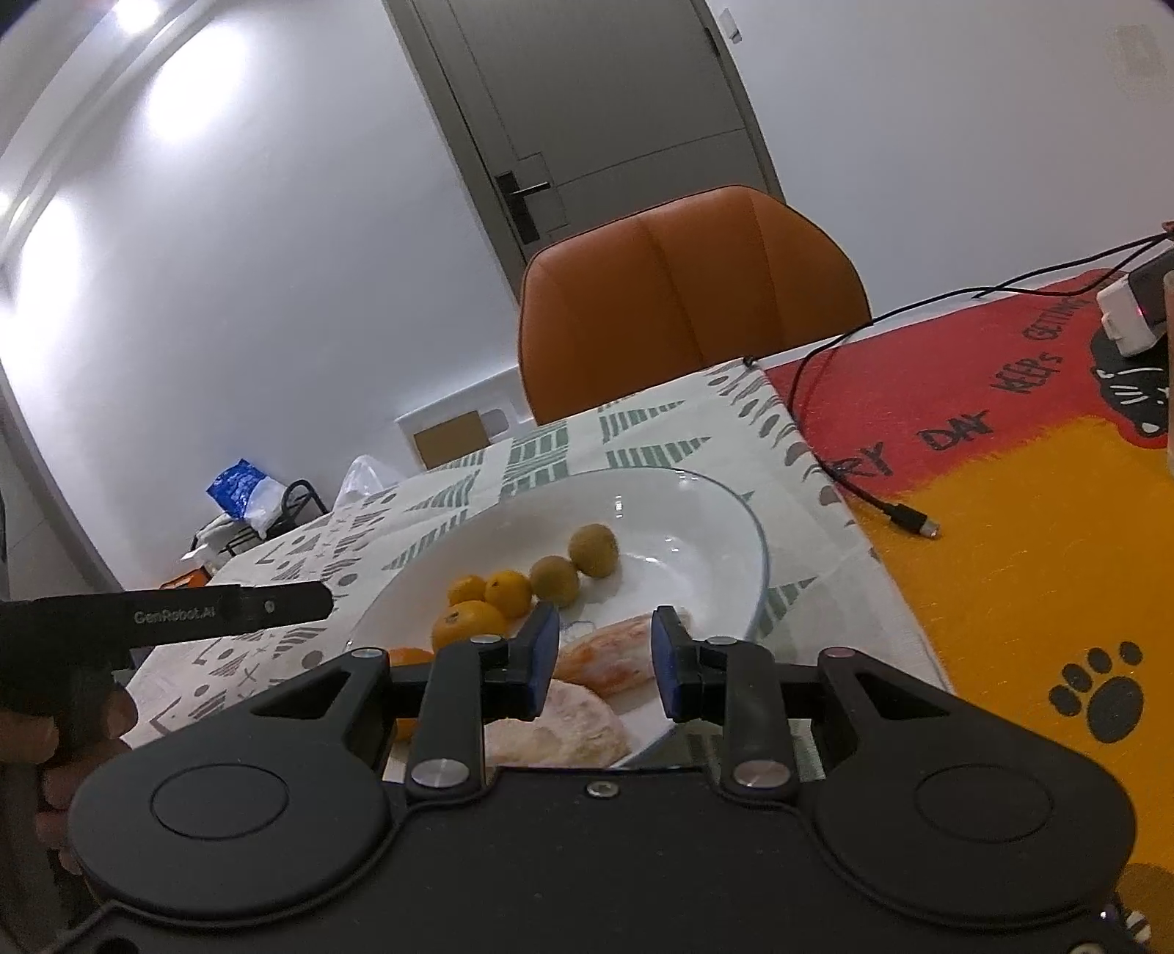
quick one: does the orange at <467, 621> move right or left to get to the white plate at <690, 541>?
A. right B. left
A
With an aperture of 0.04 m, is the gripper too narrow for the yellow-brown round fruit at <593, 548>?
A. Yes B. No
B
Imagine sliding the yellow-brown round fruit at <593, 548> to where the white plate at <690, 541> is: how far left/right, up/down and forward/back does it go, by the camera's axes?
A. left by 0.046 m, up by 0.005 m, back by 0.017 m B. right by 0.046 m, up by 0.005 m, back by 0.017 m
B
